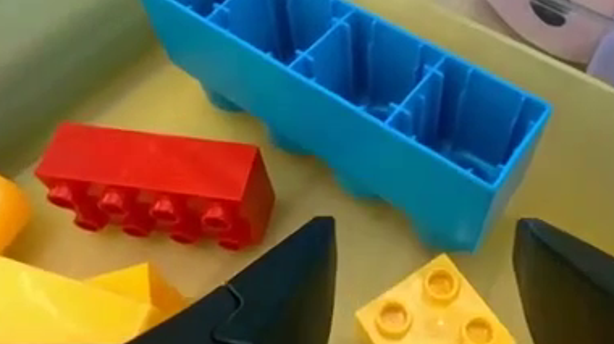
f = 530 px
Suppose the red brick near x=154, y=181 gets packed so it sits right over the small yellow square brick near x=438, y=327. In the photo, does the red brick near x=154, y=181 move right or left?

Right

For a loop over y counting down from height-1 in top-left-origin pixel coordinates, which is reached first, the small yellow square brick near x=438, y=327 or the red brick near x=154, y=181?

The small yellow square brick

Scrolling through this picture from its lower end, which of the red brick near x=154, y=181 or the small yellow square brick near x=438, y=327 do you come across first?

The small yellow square brick

